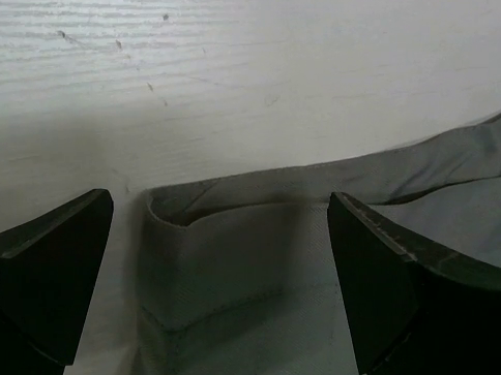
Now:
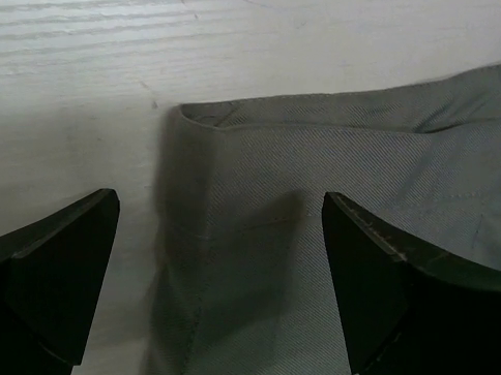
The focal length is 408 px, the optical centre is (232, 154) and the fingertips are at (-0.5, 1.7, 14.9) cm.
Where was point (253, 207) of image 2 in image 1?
[224, 289]
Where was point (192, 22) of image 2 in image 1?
[161, 108]
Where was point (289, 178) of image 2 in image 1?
[263, 257]
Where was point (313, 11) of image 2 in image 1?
[283, 88]
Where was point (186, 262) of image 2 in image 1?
[156, 352]
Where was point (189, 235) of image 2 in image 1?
[159, 326]
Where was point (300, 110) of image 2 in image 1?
[273, 185]
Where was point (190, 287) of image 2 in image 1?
out of view
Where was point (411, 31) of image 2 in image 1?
[384, 99]
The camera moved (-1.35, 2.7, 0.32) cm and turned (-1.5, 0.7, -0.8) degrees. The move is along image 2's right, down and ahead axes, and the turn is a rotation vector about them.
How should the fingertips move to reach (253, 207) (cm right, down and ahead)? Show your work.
Match in image 1: (224, 289)
Lens distortion: small
With the camera's turn undone = (224, 289) rotated by (1.5, -0.7, 0.8) degrees = (217, 277)
Parallax in y = 277 - 207 = 70 px
Pixels from centre = 277 - 154 = 123 px
Depth = (focal length * move down - pixels from centre * move ahead) / parallax = (408 * 2.7 - 123 * 0.32) / 70 = (1101.6 - 39.36) / 70 = 1062.24 / 70 = 15.2 cm
Right of the camera = (x - centre x) * depth / focal length = (253 - 232) * 15.2 / 408 = 0.8 cm
Down from the camera = (y - centre y) * depth / focal length = (207 - 154) * 15.2 / 408 = 2.0 cm
Offset = (right, down, depth) - fingertips = (0.8, 2.0, 15.2) - (-0.5, 1.7, 14.9) = (1.3, 0.3, 0.3) cm
Would closing now pinch that exact spot? yes
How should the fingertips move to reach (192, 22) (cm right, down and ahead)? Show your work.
Match in image 1: (161, 108)
Lens distortion: small
With the camera's turn undone = (161, 108) rotated by (1.5, -0.7, 0.8) degrees = (156, 96)
Parallax in y = 96 - 22 = 74 px
Pixels from centre = 96 - 154 = -58 px
Depth = (focal length * move down - pixels from centre * move ahead) / parallax = (408 * 2.7 - (-58) * 0.32) / 74 = (1101.6 - (-18.56)) / 74 = 1120.16 / 74 = 15.1 cm
Right of the camera = (x - centre x) * depth / focal length = (192 - 232) * 15.1 / 408 = -1.5 cm
Down from the camera = (y - centre y) * depth / focal length = (22 - 154) * 15.1 / 408 = -4.9 cm
Offset = (right, down, depth) - fingertips = (-1.5, -4.9, 15.1) - (-0.5, 1.7, 14.9) = (-1.0, -6.6, 0.2) cm
Would closing now pinch that exact spot? no
